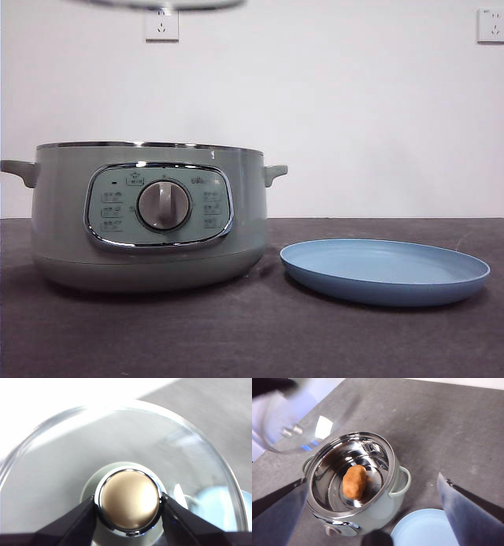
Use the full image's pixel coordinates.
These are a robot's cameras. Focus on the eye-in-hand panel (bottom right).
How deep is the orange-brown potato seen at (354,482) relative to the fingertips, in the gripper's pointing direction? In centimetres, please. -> 28.0 cm ahead.
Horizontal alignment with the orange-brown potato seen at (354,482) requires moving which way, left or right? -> Confirmed: left.
